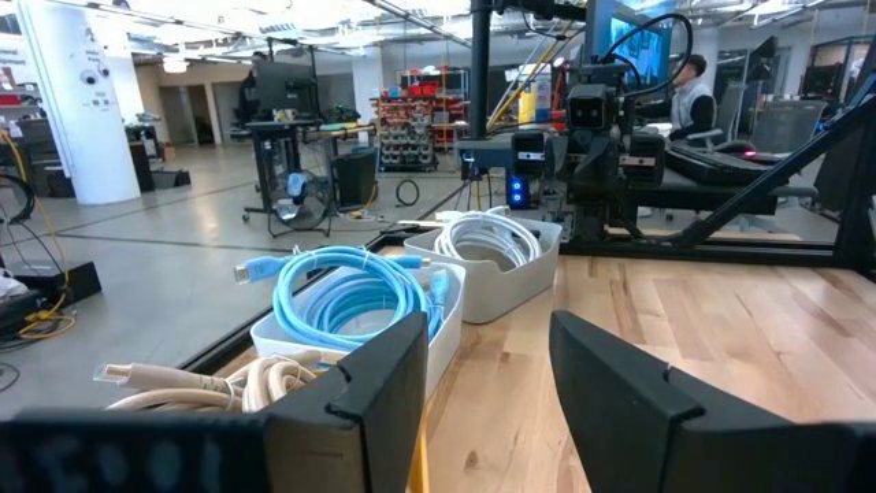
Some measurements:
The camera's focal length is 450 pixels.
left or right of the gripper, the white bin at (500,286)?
Right
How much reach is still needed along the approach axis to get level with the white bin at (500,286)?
281 mm
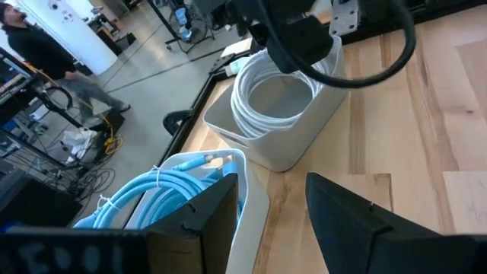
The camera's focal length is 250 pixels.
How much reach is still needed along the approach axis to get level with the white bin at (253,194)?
138 mm
